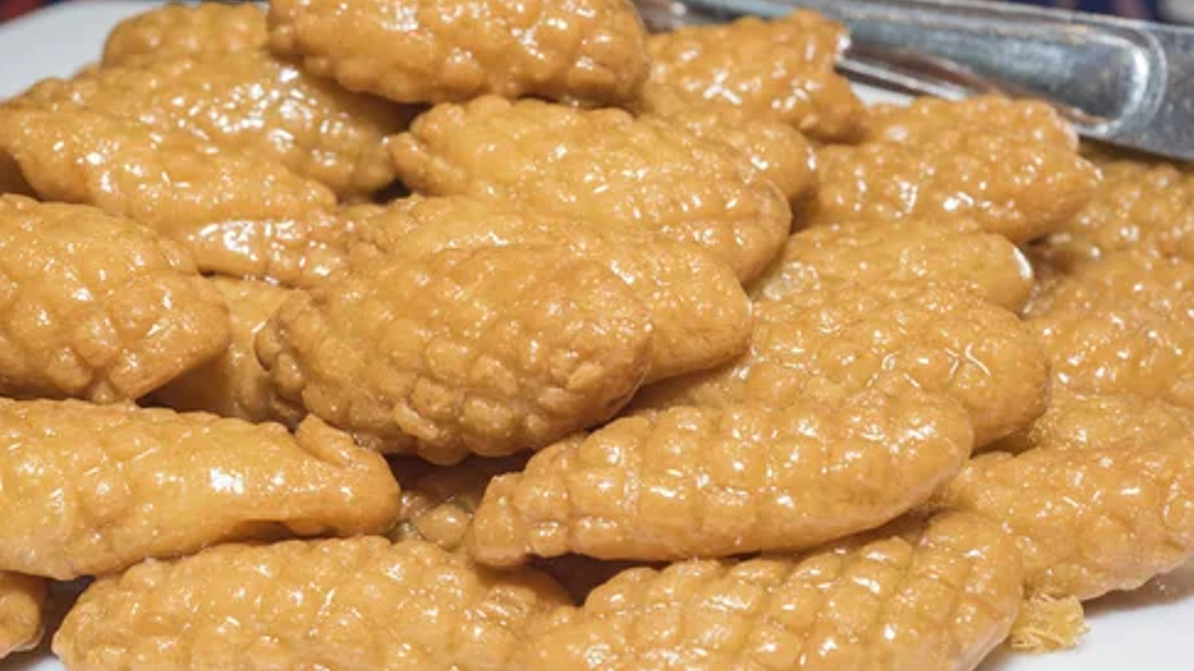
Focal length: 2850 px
depth of the golden fried pastry located at (308, 632)
Give it in centimeters.
Answer:
42.4 cm
